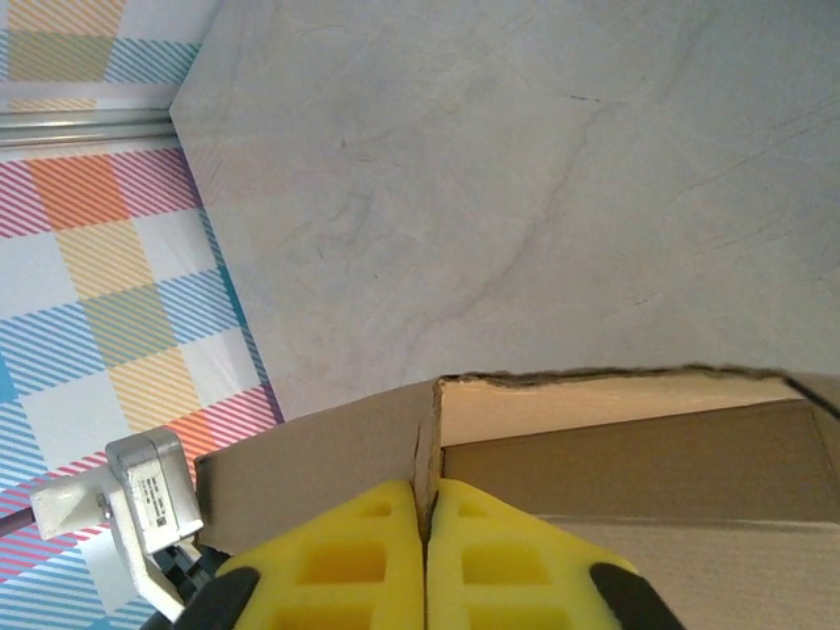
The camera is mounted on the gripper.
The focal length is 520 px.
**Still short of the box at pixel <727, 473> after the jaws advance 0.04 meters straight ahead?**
Yes

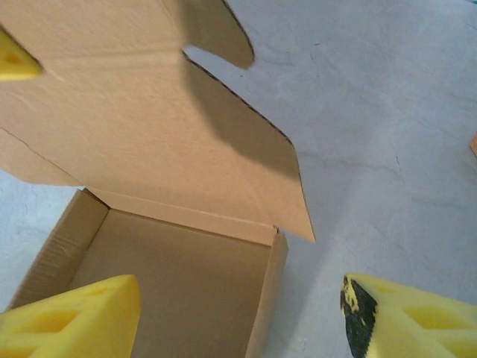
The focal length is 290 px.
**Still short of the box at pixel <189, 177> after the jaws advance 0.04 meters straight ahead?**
Yes

